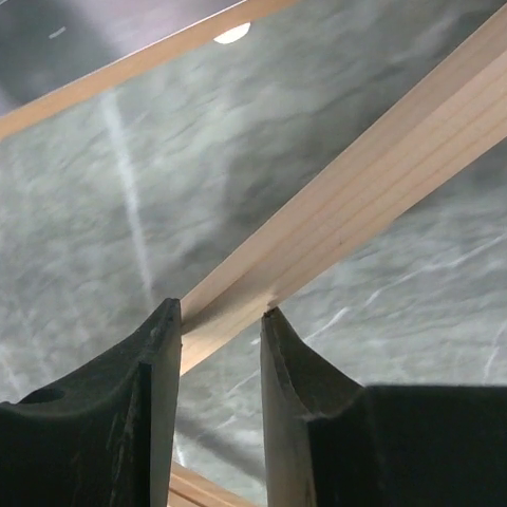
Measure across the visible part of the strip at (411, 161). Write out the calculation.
True size: about 2.2 cm
Opposite edges: (380, 119), (432, 190)
Size in pixels = sqrt((432 - 380)^2 + (190 - 119)^2) = 88 px
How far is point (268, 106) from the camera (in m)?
0.14
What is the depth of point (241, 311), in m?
0.15
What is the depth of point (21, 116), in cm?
15.5
